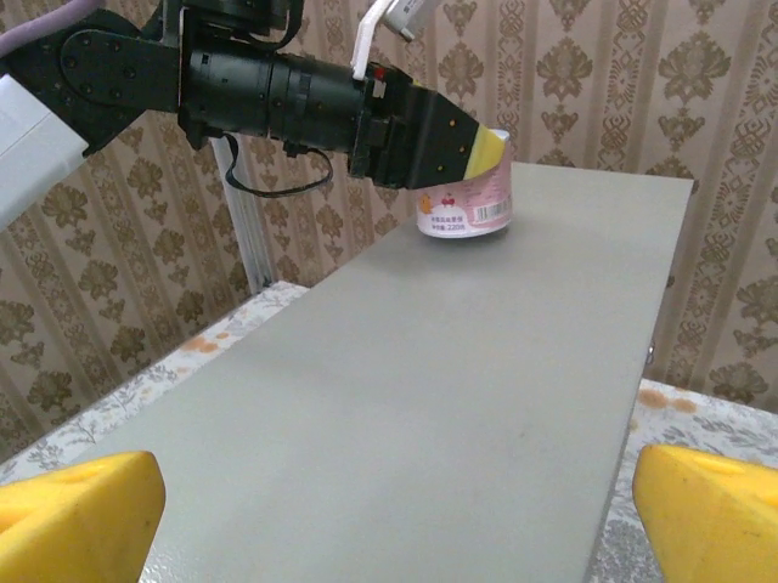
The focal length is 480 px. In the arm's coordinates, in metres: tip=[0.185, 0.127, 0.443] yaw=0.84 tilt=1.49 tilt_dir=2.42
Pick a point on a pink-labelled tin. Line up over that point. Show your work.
Pink-labelled tin: at (466, 207)
Spot straight below the gripper: below the picture
Offset right in the picture ≈ 0.050 m
Offset up in the picture ≈ 0.258 m
Picture right, in the arm's axes = (cos(yaw), sin(yaw)) = (cos(0.84), sin(0.84)) = (0.667, 0.745)
Picture up, in the arm's axes = (-sin(yaw), cos(yaw)) = (-0.745, 0.667)
Move = offset right · picture right + offset up · picture up = 0.050 · (0.667, 0.745) + 0.258 · (-0.745, 0.667) = (-0.159, 0.209) m
New position = tip + move = (0.185, 0.127) + (-0.159, 0.209) = (0.026, 0.336) m
Distance to move = √((-0.159)² + 0.209²) = 0.263 m
Lined up already (within 0.02 m)? 0.263 ≥ 0.02, so no
